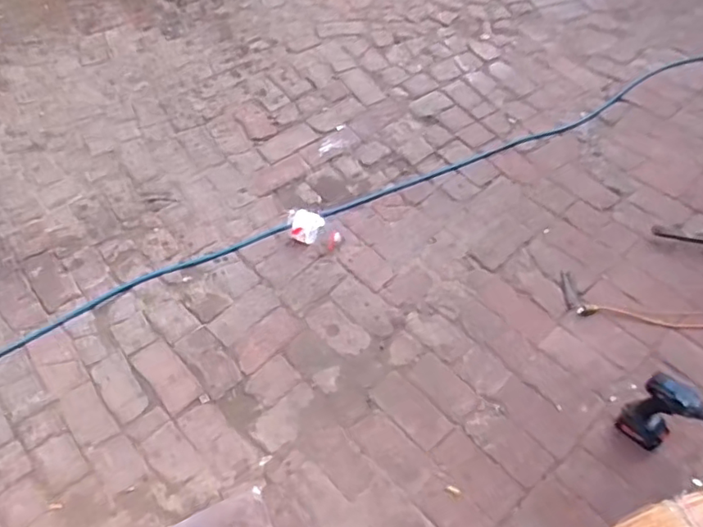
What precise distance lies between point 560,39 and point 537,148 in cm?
62.8

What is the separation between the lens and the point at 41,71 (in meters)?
2.302

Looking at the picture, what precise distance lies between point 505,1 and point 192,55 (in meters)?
1.326

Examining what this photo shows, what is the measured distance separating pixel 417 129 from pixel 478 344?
0.881 metres

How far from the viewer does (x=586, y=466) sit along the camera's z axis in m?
1.495

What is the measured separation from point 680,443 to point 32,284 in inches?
75.73

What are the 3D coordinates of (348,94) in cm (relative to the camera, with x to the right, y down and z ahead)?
(-1.3, -64.3, 222.7)

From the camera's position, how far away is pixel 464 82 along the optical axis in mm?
2273

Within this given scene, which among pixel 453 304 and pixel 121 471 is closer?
pixel 121 471

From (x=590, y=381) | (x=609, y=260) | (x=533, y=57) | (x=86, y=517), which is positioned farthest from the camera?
(x=533, y=57)

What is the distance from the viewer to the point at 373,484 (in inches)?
58.10

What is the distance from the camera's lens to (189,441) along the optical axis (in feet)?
5.040

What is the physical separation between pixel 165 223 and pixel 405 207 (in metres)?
0.810

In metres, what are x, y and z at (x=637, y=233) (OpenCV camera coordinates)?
(0.916, -0.093, 1.886)

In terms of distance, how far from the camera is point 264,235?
75.29 inches

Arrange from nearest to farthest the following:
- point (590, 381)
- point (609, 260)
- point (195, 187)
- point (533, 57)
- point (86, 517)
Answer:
point (86, 517), point (590, 381), point (609, 260), point (195, 187), point (533, 57)

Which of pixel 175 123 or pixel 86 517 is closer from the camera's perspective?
pixel 86 517

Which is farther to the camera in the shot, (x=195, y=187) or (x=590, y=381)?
(x=195, y=187)

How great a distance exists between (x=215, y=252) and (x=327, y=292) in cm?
39.8

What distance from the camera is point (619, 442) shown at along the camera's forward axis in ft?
4.989

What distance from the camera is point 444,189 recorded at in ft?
6.609

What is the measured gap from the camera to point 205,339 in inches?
66.70

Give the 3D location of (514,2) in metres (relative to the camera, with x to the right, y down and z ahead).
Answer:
(0.681, -1.087, 2.480)
